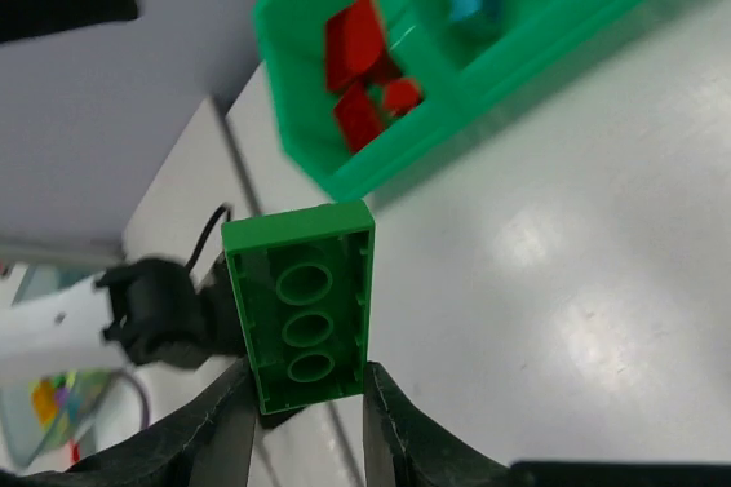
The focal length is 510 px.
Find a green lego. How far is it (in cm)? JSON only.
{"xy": [298, 264], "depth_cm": 11.1}
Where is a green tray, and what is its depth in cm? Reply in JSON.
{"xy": [465, 76], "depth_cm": 30.1}
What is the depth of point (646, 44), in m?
0.274
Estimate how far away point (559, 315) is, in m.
0.302
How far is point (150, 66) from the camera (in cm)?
55.3
